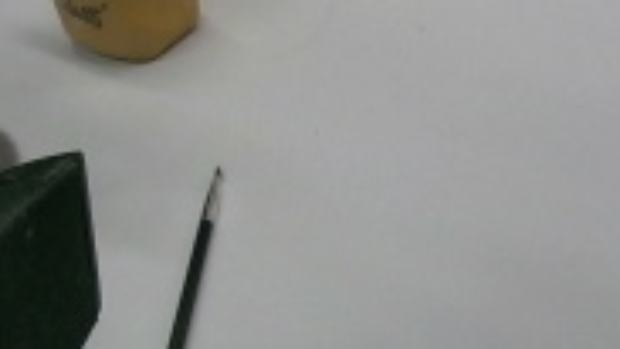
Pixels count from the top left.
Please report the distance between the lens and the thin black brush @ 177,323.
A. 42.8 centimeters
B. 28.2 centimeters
B. 28.2 centimeters
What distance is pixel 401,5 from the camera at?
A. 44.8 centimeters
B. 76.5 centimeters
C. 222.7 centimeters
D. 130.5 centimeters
A. 44.8 centimeters
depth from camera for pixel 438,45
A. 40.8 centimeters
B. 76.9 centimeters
A. 40.8 centimeters
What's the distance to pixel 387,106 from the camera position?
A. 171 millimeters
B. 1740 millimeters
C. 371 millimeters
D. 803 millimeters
C. 371 millimeters
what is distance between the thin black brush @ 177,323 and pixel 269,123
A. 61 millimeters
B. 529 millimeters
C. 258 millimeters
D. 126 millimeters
D. 126 millimeters
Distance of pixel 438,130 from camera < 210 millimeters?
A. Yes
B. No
B. No
